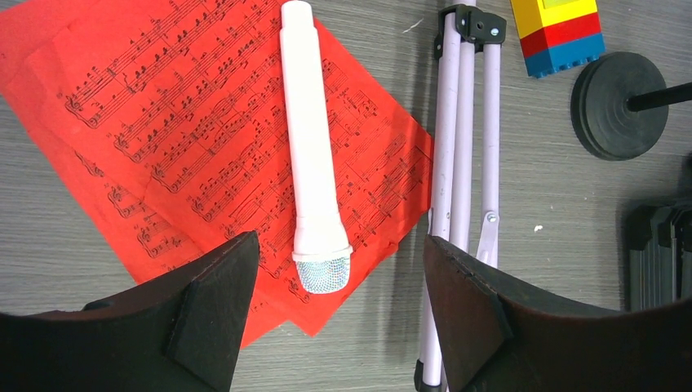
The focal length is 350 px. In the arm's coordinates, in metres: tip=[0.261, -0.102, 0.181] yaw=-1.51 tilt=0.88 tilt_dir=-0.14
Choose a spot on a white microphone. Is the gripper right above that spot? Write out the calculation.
White microphone: at (323, 251)
Where the gripper would land: (301, 218)
Offset right in the image ≈ 0.016 m
Offset up in the image ≈ -0.025 m
Image right, in the arm's axes = (cos(yaw), sin(yaw)) = (cos(-1.51), sin(-1.51)) = (0.061, -0.998)
Image up, in the arm's axes = (-sin(yaw), cos(yaw)) = (0.998, 0.061)
Move = offset right × image right + offset up × image up = 0.016 × (0.061, -0.998) + (-0.025) × (0.998, 0.061) = (-0.024, -0.017) m
Goal = tip + move = (0.261, -0.102) + (-0.024, -0.017) = (0.237, -0.119) m
Length of the move = √((-0.024)² + (-0.017)²) = 0.029 m
Lined up (within 0.02 m)? 0.029 ≥ 0.02, so no
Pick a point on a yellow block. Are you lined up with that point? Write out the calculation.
Yellow block: at (534, 16)
Where the gripper would land: (301, 218)
Offset right in the image ≈ 0.218 m
Offset up in the image ≈ 0.183 m
Image right, in the arm's axes = (cos(yaw), sin(yaw)) = (cos(-1.51), sin(-1.51)) = (0.061, -0.998)
Image up, in the arm's axes = (-sin(yaw), cos(yaw)) = (0.998, 0.061)
Move = offset right × image right + offset up × image up = 0.218 × (0.061, -0.998) + 0.183 × (0.998, 0.061) = (0.196, -0.206) m
Goal = tip + move = (0.261, -0.102) + (0.196, -0.206) = (0.457, -0.308) m
Length of the move = √(0.196² + (-0.206)²) = 0.284 m
Lined up (within 0.02 m)? 0.284 ≥ 0.02, so no
